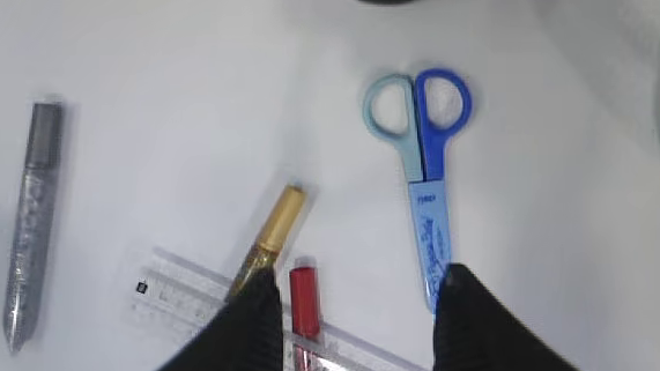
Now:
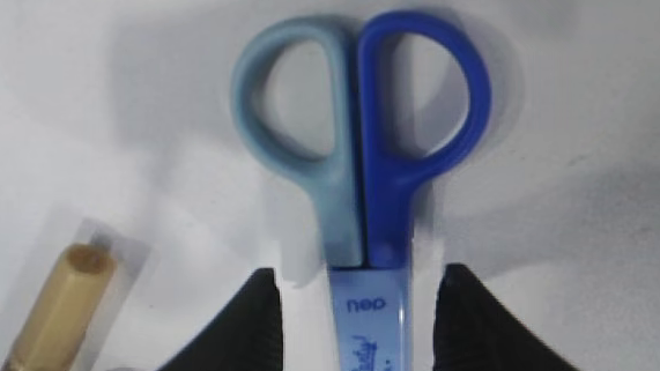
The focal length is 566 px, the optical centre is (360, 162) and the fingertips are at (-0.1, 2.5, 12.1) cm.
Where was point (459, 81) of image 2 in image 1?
[458, 96]
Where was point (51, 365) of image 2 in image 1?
[277, 245]
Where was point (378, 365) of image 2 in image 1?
[434, 231]
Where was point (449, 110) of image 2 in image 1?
[455, 104]
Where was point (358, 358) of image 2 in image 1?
[424, 228]
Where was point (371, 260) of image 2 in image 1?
[427, 177]
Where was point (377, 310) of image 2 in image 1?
[431, 201]
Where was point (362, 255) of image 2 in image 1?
[423, 175]
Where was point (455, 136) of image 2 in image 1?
[458, 118]
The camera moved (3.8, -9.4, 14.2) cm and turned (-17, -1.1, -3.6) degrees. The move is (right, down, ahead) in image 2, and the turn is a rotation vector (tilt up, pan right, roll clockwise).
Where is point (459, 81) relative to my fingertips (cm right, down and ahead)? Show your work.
Same point in image 1: (458, 96)
Lens distortion: small
With the camera's turn undone = (458, 96) rotated by (17, 1.1, 3.6) degrees = (488, -79)
Parallax in y = -79 - 81 = -160 px
Pixels from centre = -79 - 162 = -241 px
Depth = (focal length × move down - pixels from centre × move ahead) / parallax = (566 × (-9.4) - (-241) × 14.2) / (-160) = (-5320.4 - (-3422.2)) / (-160) = -1898.2 / (-160) = 11.9 cm
Right of the camera = (x - centre x) × depth / focal length = (459 - 360) × 11.9 / 566 = 2.1 cm
Down from the camera = (y - centre y) × depth / focal length = (81 - 162) × 11.9 / 566 = -1.7 cm
Offset = (right, down, depth) - fingertips = (2.1, -1.7, 11.9) - (-0.1, 2.5, 12.1) = (2.2, -4.2, -0.2) cm
Between the fingers? no
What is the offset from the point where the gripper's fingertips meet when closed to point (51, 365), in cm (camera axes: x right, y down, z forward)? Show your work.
Same point in image 1: (277, 245)
Lens distortion: small
With the camera's turn undone = (277, 245) rotated by (17, 1.1, 3.6) degrees = (288, 71)
Parallax in y = 71 - 365 = -294 px
Pixels from centre = 71 - 162 = -91 px
Depth = (focal length × move down - pixels from centre × move ahead) / parallax = (566 × (-9.4) - (-91) × 14.2) / (-294) = (-5320.4 - (-1292.2)) / (-294) = -4028.2 / (-294) = 13.7 cm
Right of the camera = (x - centre x) × depth / focal length = (51 - 360) × 13.7 / 566 = -7.5 cm
Down from the camera = (y - centre y) × depth / focal length = (365 - 162) × 13.7 / 566 = 4.9 cm
Offset = (right, down, depth) - fingertips = (-7.5, 4.9, 13.7) - (-0.1, 2.5, 12.1) = (-7.4, 2.4, 1.6) cm
Between the fingers? no
